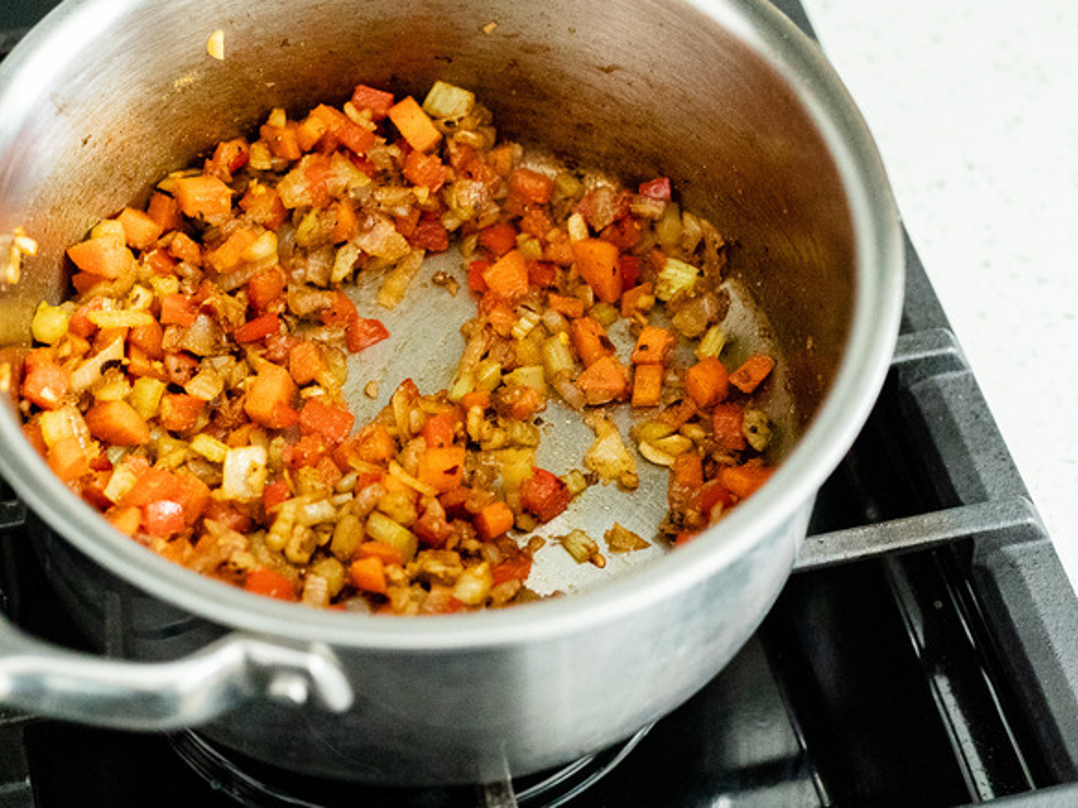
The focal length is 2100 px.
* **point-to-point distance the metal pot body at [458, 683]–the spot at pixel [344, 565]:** 11 cm
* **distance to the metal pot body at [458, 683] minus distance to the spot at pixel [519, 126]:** -20 cm
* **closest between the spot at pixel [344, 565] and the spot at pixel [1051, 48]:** the spot at pixel [344, 565]
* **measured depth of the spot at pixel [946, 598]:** 56 cm
